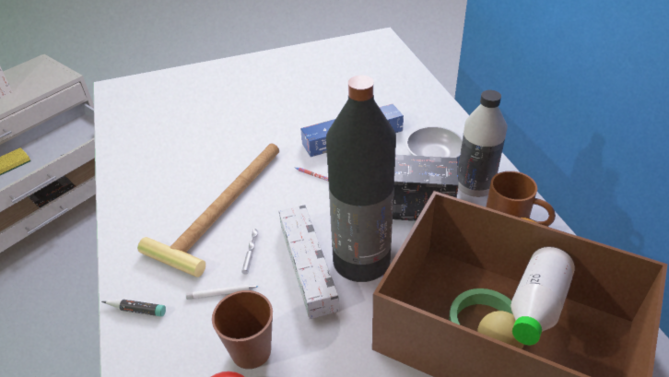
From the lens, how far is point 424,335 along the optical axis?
2.180ft

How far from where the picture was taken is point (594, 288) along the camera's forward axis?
2.467 ft

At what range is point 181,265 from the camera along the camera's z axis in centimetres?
83.6

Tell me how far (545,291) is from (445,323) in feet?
0.414

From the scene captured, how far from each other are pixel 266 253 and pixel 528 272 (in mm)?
389

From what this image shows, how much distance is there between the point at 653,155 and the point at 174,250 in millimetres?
820

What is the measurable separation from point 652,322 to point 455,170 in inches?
13.78

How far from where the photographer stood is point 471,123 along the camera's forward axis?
2.889ft

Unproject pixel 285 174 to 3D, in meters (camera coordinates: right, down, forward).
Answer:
(-0.088, -0.025, 1.013)

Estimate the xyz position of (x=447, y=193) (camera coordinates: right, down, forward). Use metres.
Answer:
(0.174, 0.007, 0.866)

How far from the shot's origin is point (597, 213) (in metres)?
1.157

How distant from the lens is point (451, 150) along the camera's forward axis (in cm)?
103.8

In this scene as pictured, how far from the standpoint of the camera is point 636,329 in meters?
0.710

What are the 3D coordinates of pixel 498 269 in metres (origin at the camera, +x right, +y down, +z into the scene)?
(0.239, 0.118, 0.818)

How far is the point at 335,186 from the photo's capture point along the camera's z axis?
0.721 m

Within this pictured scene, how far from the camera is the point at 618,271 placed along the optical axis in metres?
0.716

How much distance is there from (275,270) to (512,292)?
0.348 metres

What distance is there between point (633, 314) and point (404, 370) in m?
0.318
